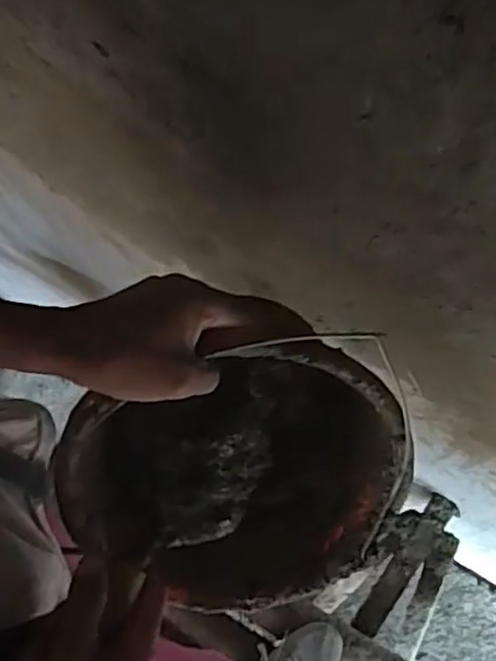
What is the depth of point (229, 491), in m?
0.45
